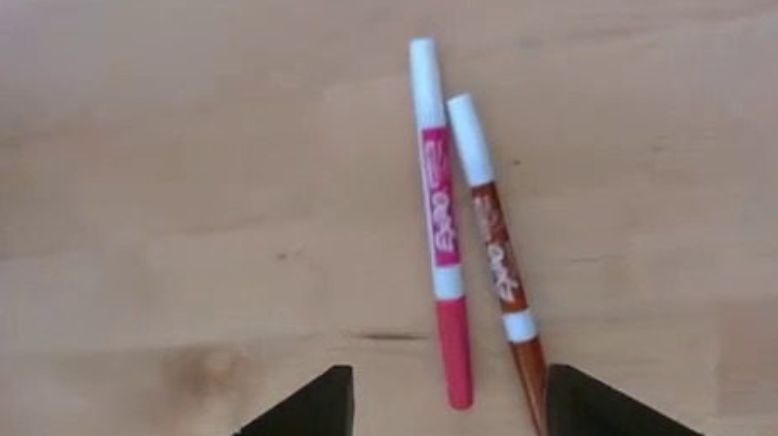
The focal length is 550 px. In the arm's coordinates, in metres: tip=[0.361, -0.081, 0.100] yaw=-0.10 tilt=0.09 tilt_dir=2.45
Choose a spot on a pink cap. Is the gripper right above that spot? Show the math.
Pink cap: pixel (454, 340)
Spot straight below the gripper: (430, 270)
Gap right in the image ≈ 0.010 m
Gap up in the image ≈ -0.026 m
Image right, in the arm's axes = (cos(yaw), sin(yaw)) = (cos(-0.10), sin(-0.10)) = (0.995, -0.100)
Image up, in the arm's axes = (-sin(yaw), cos(yaw)) = (0.100, 0.995)
Move = gap right × image right + gap up × image up = 0.010 × (0.995, -0.100) + (-0.026) × (0.100, 0.995) = (0.007, -0.027) m
New position = tip + move = (0.361, -0.081) + (0.007, -0.027) = (0.368, -0.108) m
Distance to move = √(0.007² + (-0.027)²) = 0.028 m
Lined up (within 0.02 m)? 0.028 ≥ 0.02, so no
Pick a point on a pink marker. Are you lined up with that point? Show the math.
Pink marker: pixel (432, 122)
Spot straight below the gripper: (430, 270)
Gap right in the image ≈ 0.000 m
Gap up in the image ≈ 0.050 m
Image right, in the arm's axes = (cos(yaw), sin(yaw)) = (cos(-0.10), sin(-0.10)) = (0.995, -0.100)
Image up, in the arm's axes = (-sin(yaw), cos(yaw)) = (0.100, 0.995)
Move = gap right × image right + gap up × image up = 0.000 × (0.995, -0.100) + 0.050 × (0.100, 0.995) = (0.005, 0.050) m
New position = tip + move = (0.361, -0.081) + (0.005, 0.050) = (0.366, -0.031) m
Distance to move = √(0.005² + 0.050²) = 0.050 m
Lined up (within 0.02 m)? 0.050 ≥ 0.02, so no
